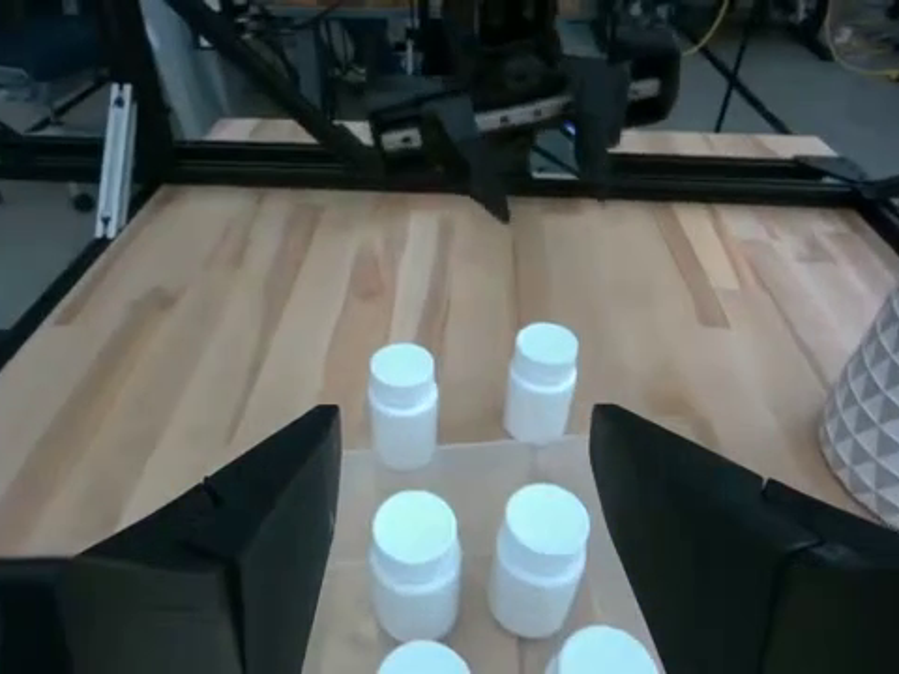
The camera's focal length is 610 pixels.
**Would you say the bottle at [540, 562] is to the left of my fingertips?**
no

**In this photo, is the gripper on the left or the right side of the cap at [547, 521]?**
left

